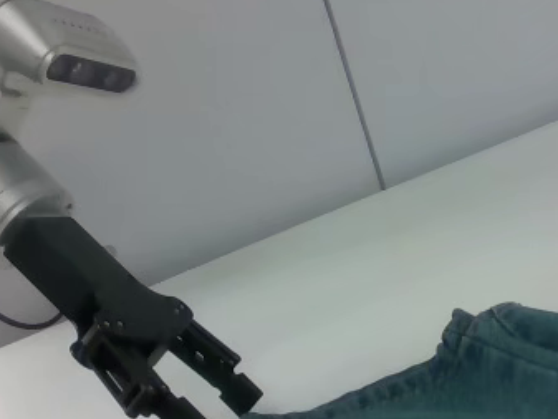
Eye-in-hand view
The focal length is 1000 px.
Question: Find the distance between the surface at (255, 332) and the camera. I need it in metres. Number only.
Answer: 0.700

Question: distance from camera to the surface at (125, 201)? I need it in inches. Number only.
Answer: 34.2

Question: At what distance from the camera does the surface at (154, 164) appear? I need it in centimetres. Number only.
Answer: 86.8

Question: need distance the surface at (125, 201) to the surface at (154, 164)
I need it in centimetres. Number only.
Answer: 4.1

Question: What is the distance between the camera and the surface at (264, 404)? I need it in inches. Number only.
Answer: 23.3

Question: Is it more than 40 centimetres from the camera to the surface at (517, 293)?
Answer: Yes

